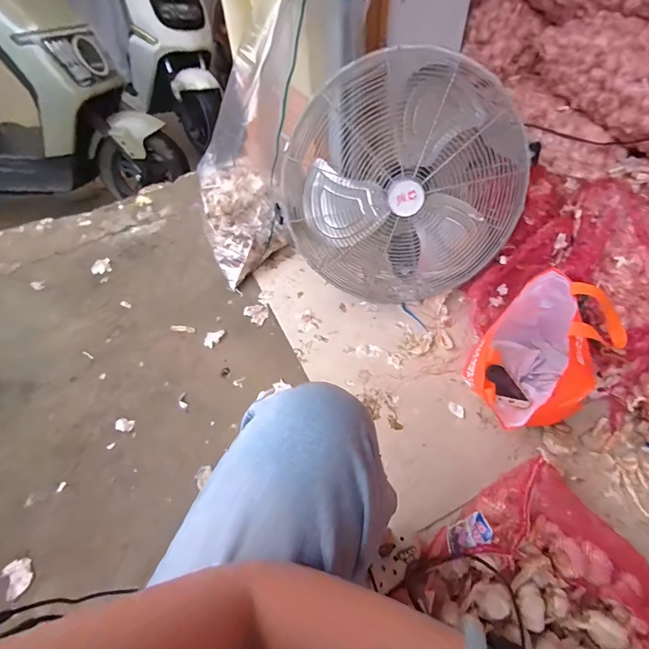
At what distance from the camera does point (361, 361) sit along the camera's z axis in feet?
2.999

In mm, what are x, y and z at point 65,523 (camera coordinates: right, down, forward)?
(-505, 389, 741)

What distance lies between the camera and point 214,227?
103.8 centimetres

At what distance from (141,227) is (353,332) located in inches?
31.99

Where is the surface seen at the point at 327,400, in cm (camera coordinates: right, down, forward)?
(0.2, 6.7, 33.7)

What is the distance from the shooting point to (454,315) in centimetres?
95.6

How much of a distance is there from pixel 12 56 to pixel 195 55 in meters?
0.770

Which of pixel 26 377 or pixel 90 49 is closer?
pixel 26 377

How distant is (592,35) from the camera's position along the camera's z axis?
857 millimetres

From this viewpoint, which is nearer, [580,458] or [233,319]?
[580,458]

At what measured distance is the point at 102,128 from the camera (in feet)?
5.099

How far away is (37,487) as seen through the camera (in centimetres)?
78.6

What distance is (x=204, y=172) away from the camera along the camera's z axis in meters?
1.038

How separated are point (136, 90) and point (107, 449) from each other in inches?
72.20

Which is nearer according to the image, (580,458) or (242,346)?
(580,458)

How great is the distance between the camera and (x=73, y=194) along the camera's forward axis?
5.467ft

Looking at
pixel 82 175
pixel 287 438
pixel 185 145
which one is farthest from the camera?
pixel 185 145

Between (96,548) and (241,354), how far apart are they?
1.559ft

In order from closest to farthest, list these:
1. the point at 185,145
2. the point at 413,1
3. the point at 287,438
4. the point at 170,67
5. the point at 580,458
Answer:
1. the point at 287,438
2. the point at 580,458
3. the point at 413,1
4. the point at 170,67
5. the point at 185,145

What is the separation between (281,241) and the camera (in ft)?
3.667

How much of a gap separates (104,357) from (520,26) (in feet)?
4.637

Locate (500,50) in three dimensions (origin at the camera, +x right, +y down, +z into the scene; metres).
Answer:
(0.482, -0.752, 1.042)

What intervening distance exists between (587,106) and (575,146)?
8.8cm
